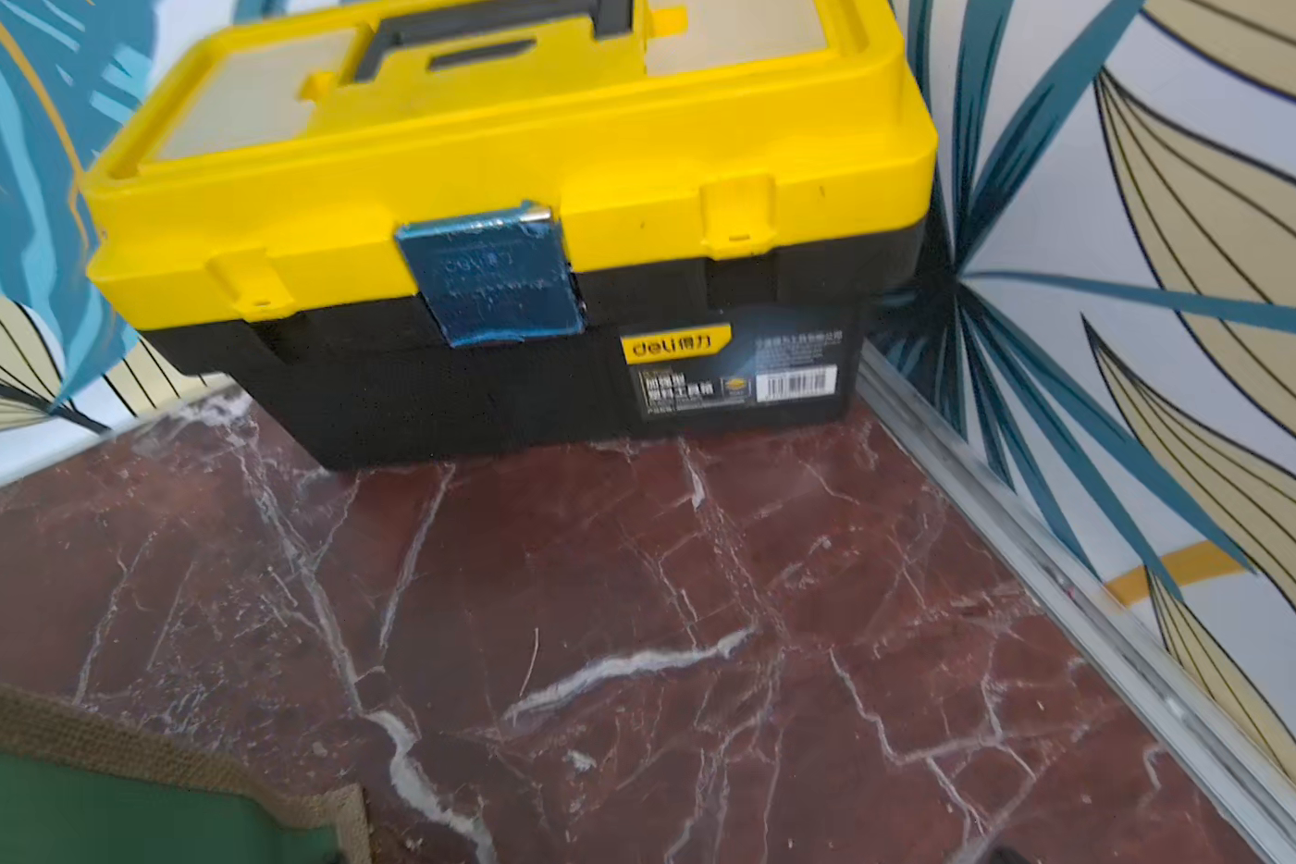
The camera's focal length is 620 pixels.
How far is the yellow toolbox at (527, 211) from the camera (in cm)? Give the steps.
Real size: about 35.0 cm
Edges: (96, 254), (932, 172)
Size in the image = sqrt((932 - 96)^2 + (254 - 172)^2) = 840 px
Depth = focal length * real size / size in the image = 620 * 35.0 / 840 = 25.8 cm
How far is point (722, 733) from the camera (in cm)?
29.0
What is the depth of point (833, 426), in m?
0.368
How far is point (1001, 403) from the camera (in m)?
0.362
